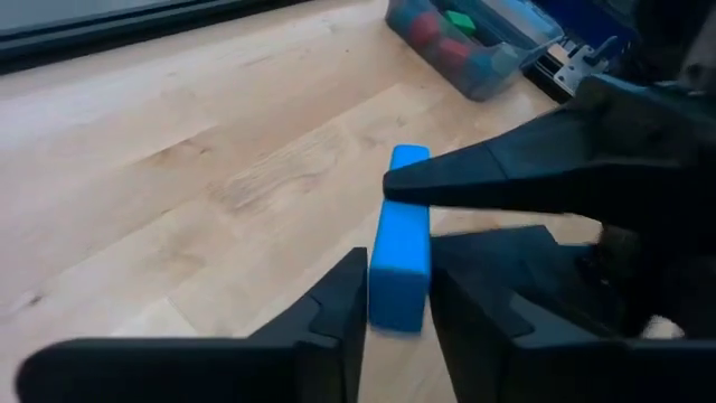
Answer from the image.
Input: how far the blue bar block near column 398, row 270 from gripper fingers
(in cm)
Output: The fingertips are 2.5 centimetres from the blue bar block near column 398, row 270.
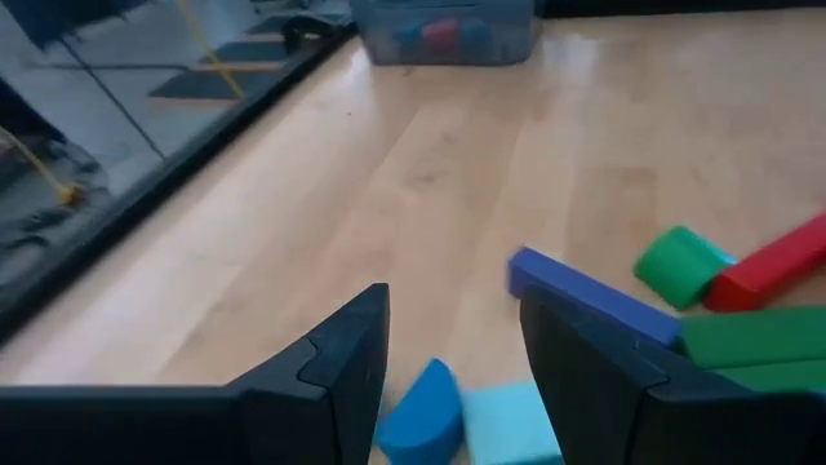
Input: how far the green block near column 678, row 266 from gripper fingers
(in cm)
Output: The fingertips are 14.1 centimetres from the green block near column 678, row 266.
